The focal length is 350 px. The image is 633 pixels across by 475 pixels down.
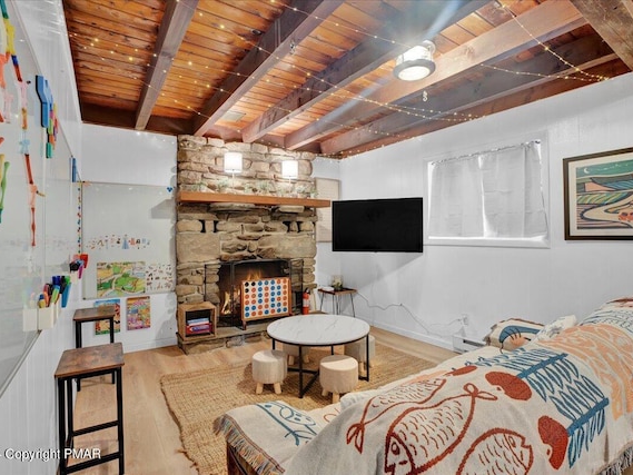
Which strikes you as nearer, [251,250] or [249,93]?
[249,93]

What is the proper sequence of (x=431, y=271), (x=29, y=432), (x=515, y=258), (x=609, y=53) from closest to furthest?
(x=29, y=432) < (x=609, y=53) < (x=515, y=258) < (x=431, y=271)

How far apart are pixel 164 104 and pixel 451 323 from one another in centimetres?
372

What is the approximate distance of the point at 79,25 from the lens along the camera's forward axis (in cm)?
210

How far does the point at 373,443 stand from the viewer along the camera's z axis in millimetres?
770

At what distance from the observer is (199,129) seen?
377 cm

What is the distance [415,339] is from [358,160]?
251cm

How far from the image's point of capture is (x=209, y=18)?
207 cm

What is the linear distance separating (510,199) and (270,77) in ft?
7.91

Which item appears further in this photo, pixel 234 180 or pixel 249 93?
pixel 234 180

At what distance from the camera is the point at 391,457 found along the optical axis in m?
0.74

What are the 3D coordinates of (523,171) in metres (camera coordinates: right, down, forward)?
(1.86, -0.59, 3.17)

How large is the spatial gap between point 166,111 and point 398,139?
269cm

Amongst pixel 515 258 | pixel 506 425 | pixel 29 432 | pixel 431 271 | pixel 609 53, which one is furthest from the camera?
pixel 431 271

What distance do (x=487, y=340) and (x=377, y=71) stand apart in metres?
2.25

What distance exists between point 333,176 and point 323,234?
891mm

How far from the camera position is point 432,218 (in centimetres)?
397

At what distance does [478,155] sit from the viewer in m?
3.52

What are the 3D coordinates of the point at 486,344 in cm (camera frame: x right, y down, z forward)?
(129, 81, 267)

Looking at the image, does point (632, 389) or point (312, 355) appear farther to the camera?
point (312, 355)

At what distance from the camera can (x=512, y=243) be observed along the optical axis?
10.6 ft

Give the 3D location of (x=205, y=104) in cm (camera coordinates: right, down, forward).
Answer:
(-110, -132, 346)

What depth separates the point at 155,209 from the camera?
388 cm
